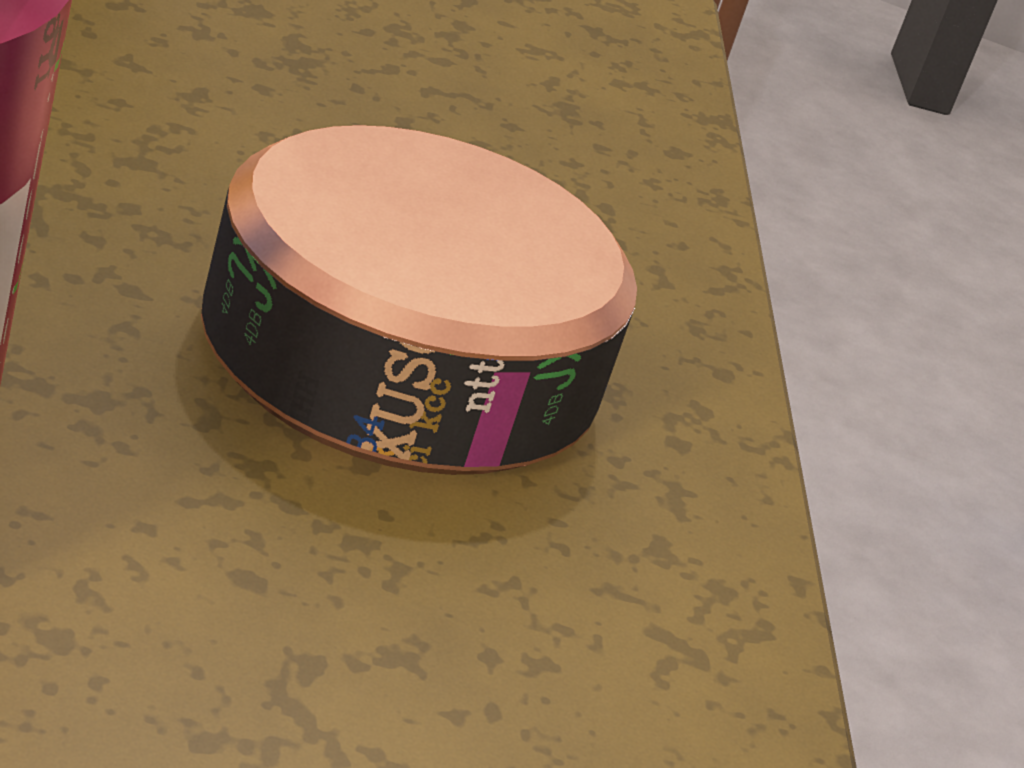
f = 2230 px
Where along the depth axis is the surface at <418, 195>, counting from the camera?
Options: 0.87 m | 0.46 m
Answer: 0.46 m
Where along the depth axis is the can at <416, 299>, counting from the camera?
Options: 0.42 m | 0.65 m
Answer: 0.42 m
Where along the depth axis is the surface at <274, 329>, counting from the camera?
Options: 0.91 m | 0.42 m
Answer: 0.42 m
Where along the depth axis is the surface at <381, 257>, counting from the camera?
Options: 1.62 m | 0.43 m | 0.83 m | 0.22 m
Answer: 0.43 m
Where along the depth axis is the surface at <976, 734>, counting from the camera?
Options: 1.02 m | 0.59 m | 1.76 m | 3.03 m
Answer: 1.76 m
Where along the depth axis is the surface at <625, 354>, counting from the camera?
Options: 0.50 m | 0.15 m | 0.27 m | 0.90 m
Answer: 0.50 m
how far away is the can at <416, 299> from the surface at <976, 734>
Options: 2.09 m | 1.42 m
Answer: 1.42 m
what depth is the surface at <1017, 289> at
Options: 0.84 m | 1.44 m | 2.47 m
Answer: 2.47 m
